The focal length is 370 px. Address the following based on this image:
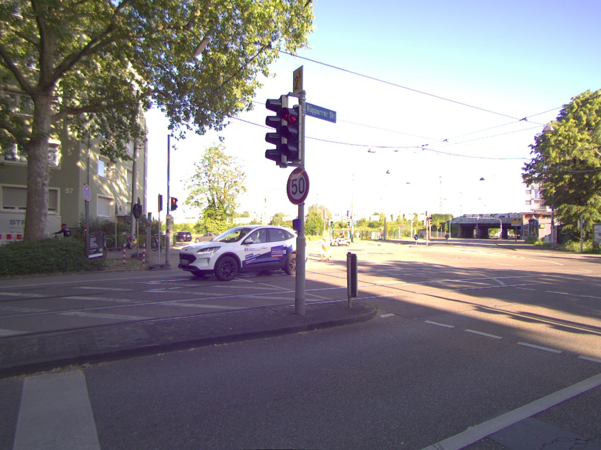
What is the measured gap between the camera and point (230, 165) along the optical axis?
60.5 metres

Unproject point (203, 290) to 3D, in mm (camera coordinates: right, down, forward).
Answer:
(-2289, 1463, 8507)

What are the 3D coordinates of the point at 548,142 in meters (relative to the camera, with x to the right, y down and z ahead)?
(25.62, -8.20, 39.96)

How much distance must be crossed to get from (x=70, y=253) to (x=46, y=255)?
30.1 inches

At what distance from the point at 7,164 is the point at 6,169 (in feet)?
0.84

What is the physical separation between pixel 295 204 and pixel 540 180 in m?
41.9

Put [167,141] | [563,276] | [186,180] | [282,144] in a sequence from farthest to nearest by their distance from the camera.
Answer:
[186,180]
[167,141]
[563,276]
[282,144]

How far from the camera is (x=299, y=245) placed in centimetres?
1287

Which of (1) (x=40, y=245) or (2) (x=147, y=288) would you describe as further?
(1) (x=40, y=245)

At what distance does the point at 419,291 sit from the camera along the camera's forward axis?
8.95 meters

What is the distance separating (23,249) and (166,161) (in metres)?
6.37

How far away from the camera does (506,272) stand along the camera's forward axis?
45.5 ft

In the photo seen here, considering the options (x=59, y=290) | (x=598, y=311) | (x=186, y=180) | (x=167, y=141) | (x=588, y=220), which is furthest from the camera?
(x=186, y=180)

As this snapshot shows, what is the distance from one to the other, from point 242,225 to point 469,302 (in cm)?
763

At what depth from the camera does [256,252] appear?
11.6m

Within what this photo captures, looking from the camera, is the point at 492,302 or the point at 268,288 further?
the point at 268,288

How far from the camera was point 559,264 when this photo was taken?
17128 mm

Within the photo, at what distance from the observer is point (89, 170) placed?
25.7 metres

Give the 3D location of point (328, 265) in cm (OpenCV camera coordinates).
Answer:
(111, 158, 1503)

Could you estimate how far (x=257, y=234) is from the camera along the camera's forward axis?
38.7 feet

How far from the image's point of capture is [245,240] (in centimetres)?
1140

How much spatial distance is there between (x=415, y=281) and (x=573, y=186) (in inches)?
1459

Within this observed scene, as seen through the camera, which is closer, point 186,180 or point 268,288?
point 268,288
